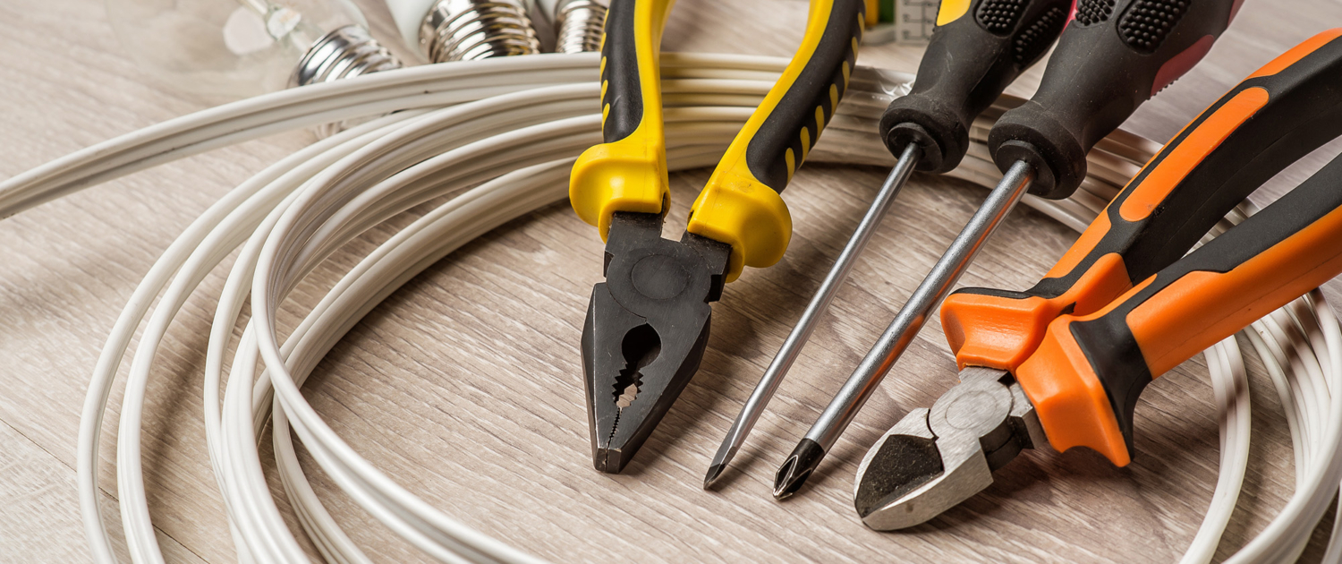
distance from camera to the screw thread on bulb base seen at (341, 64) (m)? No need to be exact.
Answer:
0.31 m, roughly.
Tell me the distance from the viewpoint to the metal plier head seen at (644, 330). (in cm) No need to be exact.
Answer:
Approximately 24 cm.
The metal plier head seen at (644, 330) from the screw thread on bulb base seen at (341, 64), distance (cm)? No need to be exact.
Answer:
Best guess: 12 cm.
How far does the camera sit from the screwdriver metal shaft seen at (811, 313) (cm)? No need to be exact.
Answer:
About 25 cm from the camera.
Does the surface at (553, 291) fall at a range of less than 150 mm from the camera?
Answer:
No
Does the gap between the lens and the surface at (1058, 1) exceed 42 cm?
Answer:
No
